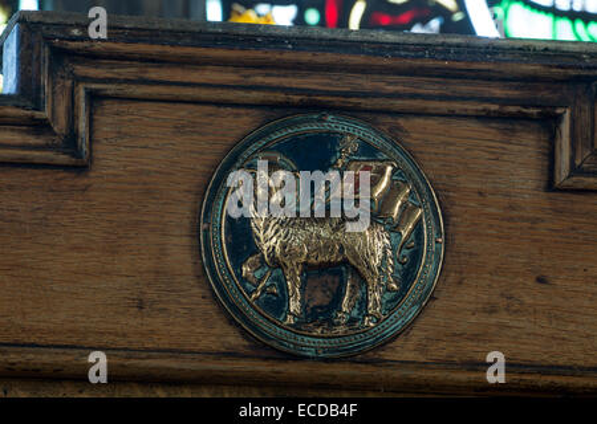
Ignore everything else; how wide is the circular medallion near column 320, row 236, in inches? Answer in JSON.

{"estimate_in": 5.9}

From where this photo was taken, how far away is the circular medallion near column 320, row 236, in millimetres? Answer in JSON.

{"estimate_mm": 917}

